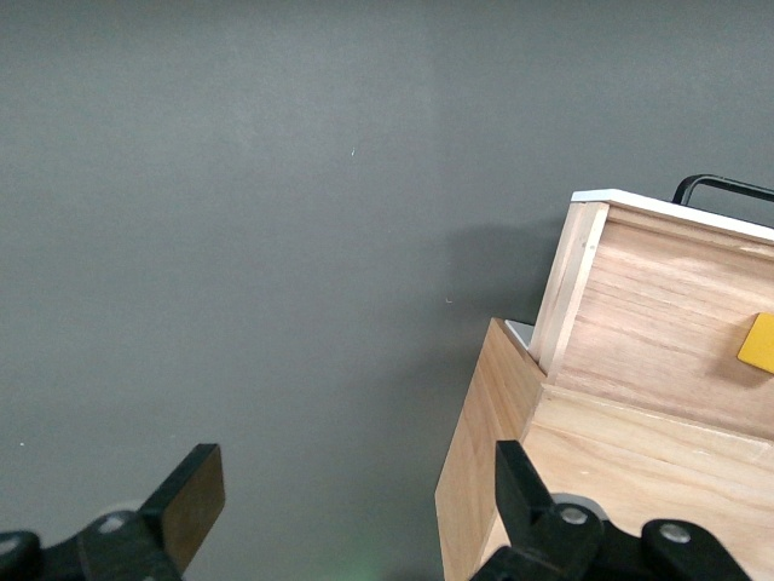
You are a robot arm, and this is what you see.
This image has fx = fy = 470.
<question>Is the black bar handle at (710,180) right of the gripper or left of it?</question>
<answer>Right.</answer>
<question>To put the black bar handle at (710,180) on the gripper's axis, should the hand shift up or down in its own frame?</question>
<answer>Up.</answer>
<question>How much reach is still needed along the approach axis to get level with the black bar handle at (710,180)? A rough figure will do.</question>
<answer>24 cm.</answer>
